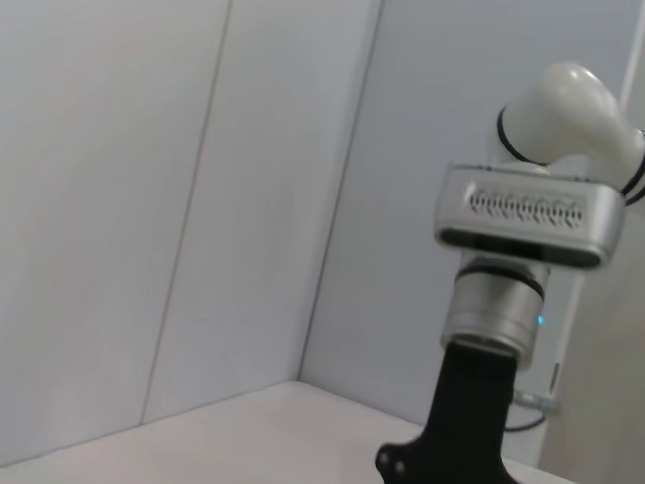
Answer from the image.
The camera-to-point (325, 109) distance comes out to 37 in.
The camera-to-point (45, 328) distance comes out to 21 in.
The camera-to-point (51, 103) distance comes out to 19 in.
